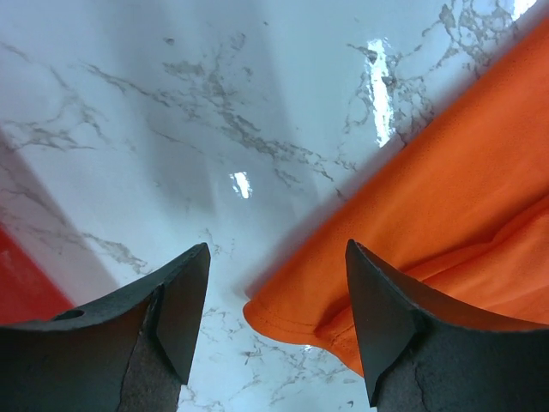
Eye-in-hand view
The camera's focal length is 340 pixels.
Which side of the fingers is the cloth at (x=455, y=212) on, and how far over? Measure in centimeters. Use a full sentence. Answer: Laterally, the cloth at (x=455, y=212) lies away from the gripper tips by 9cm to the right.
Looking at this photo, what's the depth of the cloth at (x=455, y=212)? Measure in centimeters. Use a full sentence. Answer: Measured from the camera, the cloth at (x=455, y=212) is 17cm away.
